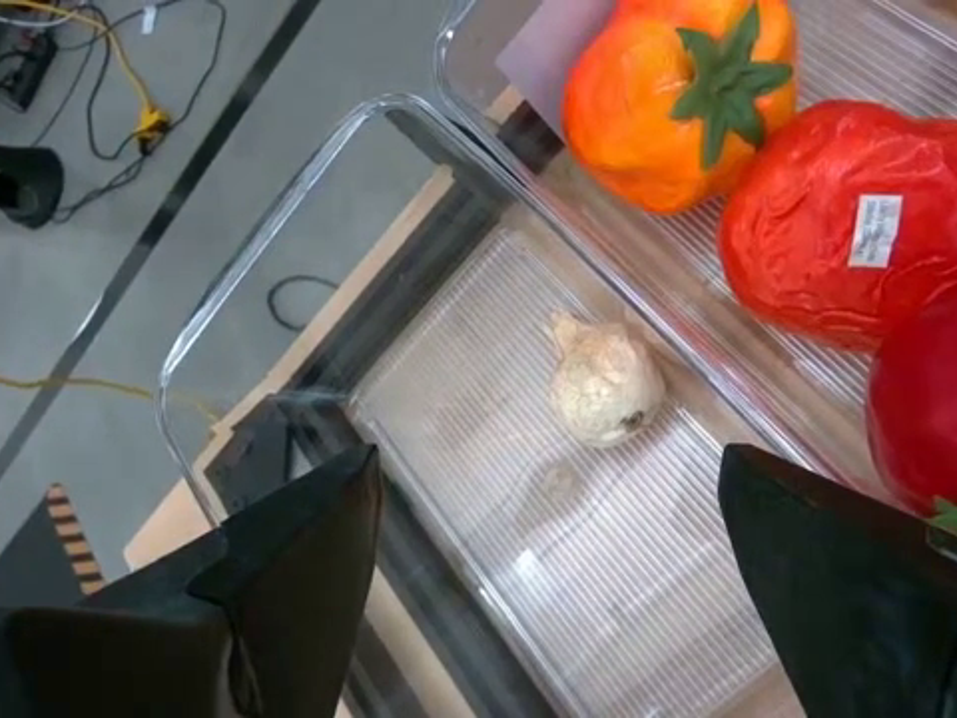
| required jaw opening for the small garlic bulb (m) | 0.040 |
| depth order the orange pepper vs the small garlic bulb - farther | small garlic bulb |
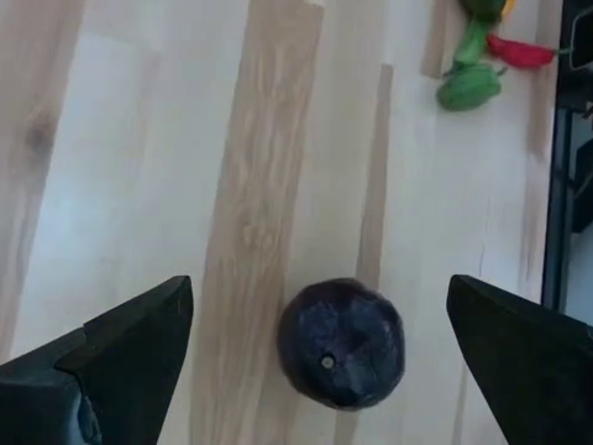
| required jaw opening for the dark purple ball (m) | 0.065 |
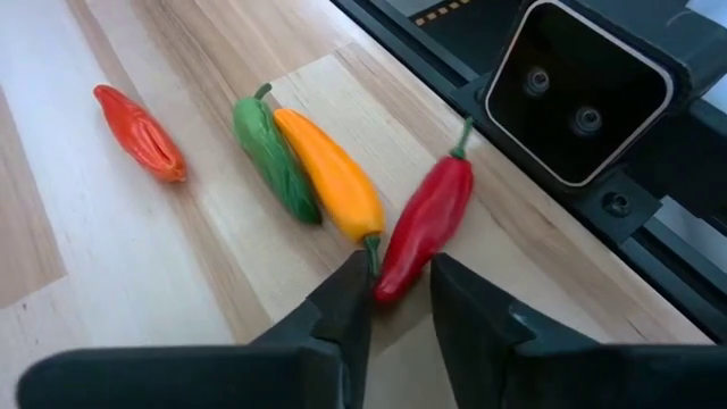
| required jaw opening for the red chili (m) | 0.018 |
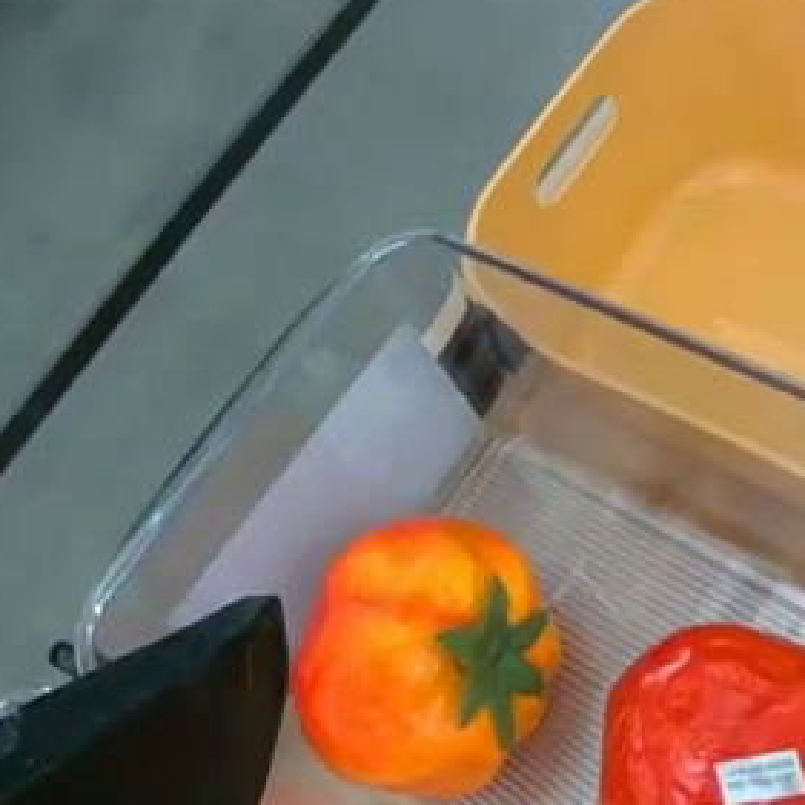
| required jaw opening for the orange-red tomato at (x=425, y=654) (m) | 0.069 |
